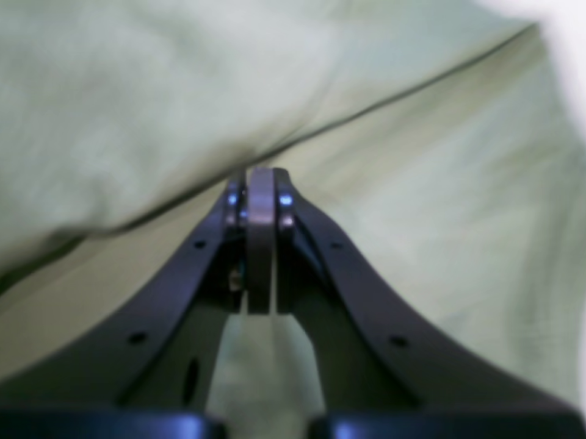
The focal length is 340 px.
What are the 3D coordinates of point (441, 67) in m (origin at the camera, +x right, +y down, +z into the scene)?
(0.067, -0.069, 0.158)

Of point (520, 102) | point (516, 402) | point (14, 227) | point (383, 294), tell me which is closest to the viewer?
point (516, 402)

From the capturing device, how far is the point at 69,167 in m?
0.124

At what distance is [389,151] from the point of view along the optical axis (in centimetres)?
15.1

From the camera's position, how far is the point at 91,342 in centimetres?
5.2

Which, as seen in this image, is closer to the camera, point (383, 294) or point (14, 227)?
point (383, 294)

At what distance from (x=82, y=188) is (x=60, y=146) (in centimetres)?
2.0

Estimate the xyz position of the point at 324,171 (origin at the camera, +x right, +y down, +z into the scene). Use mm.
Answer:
(13, -21, 145)

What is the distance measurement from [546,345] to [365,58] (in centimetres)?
15.6

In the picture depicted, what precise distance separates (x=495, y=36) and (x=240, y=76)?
123mm

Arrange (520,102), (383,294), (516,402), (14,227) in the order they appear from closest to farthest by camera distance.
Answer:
(516,402), (383,294), (14,227), (520,102)

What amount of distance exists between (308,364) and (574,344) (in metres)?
0.130

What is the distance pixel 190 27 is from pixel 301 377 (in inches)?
6.05

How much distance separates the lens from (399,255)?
15.0 cm

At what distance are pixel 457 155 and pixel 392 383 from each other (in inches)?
5.21

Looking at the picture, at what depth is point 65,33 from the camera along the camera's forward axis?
0.127 m

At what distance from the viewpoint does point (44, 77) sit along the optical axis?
125 millimetres

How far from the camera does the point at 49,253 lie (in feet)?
0.400

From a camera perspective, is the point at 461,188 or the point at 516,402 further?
the point at 461,188

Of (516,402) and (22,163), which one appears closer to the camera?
(516,402)

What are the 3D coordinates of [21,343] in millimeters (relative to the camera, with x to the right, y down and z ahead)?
(-104, 47, 119)

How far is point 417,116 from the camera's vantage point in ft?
0.507

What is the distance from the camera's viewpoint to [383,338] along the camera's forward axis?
0.058m
